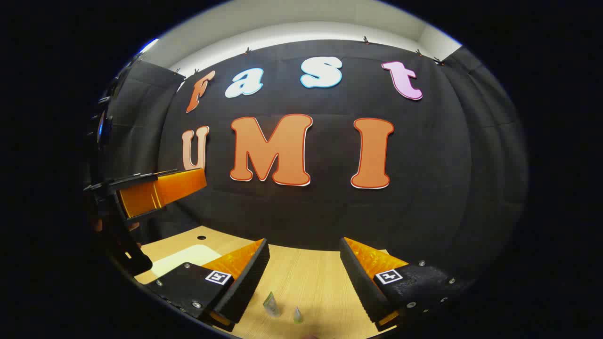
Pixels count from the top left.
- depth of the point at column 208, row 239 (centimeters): 69
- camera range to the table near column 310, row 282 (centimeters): 45
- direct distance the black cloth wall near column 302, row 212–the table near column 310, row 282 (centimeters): 31
